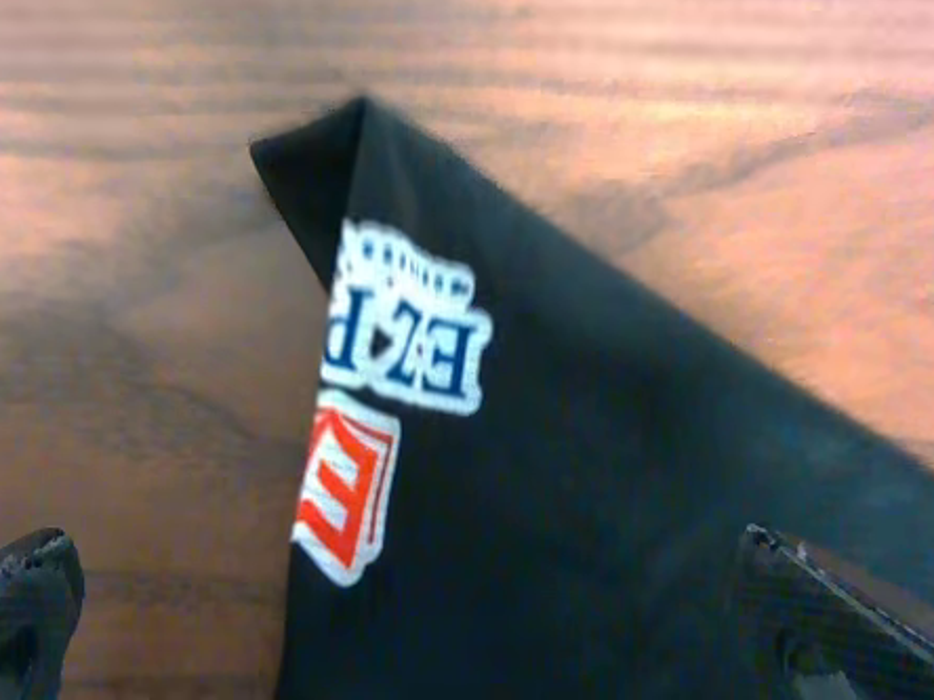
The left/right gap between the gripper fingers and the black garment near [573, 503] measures 30 millimeters right.
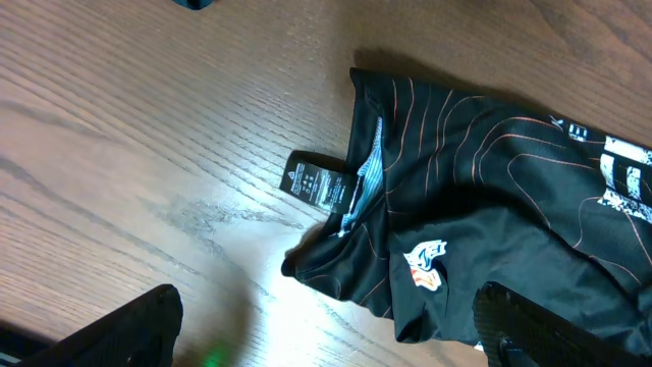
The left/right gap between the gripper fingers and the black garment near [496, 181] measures 109 millimeters right.
